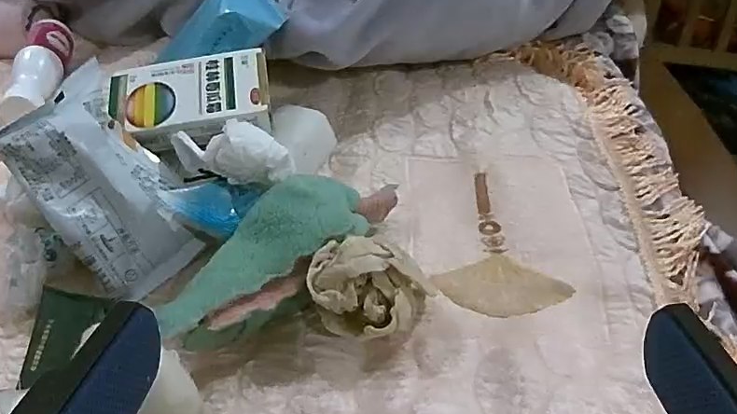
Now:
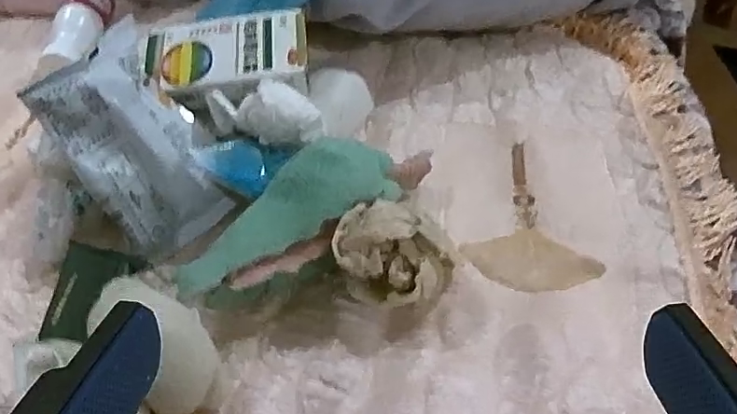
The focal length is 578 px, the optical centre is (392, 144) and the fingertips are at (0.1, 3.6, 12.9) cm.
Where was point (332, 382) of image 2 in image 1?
out of view
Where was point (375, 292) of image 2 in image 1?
[351, 326]
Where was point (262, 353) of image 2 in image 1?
[243, 391]
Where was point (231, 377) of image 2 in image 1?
out of view
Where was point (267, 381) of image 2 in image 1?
out of view
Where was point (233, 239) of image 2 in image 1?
[208, 279]
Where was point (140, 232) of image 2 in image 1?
[113, 276]
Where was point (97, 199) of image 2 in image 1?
[68, 243]
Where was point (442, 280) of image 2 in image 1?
[416, 310]
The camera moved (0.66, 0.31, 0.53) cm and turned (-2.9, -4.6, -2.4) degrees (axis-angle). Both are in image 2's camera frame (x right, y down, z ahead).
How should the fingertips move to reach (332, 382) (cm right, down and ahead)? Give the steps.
Same point in image 1: out of view, so can't triangulate
Estimated depth ≈ 23.5 cm
Right of the camera ≈ -2.6 cm
Down from the camera ≈ 10.4 cm
Offset = (right, down, depth) − fingertips = (-2.6, 10.4, 23.5) − (0.1, 3.6, 12.9) = (-2.7, 6.8, 10.6) cm
If I closed now, would that point be between the fingertips? no
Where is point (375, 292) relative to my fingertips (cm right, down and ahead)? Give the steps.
Same point in image 1: (351, 326)
Lens distortion: too large to triangulate
Estimated depth ≈ 25.4 cm
Right of the camera ≈ -0.8 cm
Down from the camera ≈ 6.7 cm
Offset = (right, down, depth) − fingertips = (-0.8, 6.7, 25.4) − (0.1, 3.6, 12.9) = (-0.9, 3.1, 12.5) cm
If I closed now, would that point be between the fingertips? no
